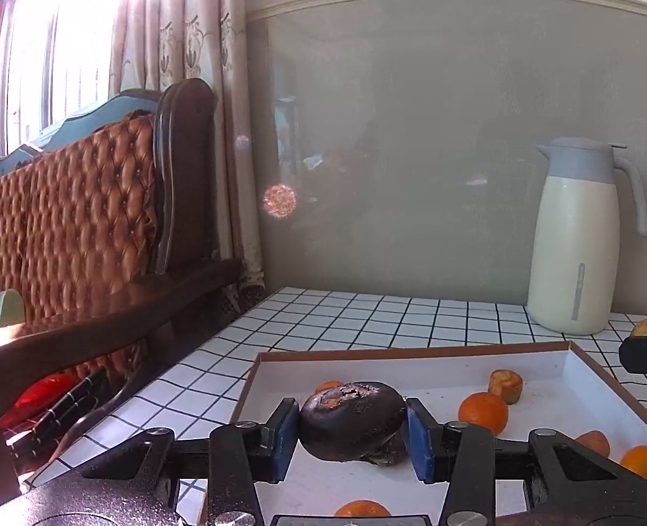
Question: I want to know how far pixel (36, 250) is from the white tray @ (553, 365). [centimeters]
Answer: 99 cm

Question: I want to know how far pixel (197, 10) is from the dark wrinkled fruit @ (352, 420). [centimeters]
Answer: 80 cm

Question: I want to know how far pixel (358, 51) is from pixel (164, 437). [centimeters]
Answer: 69 cm

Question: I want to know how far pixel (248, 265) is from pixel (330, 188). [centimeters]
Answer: 21 cm

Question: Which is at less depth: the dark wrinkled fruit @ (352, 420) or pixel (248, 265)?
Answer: the dark wrinkled fruit @ (352, 420)

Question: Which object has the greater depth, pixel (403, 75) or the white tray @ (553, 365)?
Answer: pixel (403, 75)

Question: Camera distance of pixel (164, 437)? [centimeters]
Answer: 9 cm

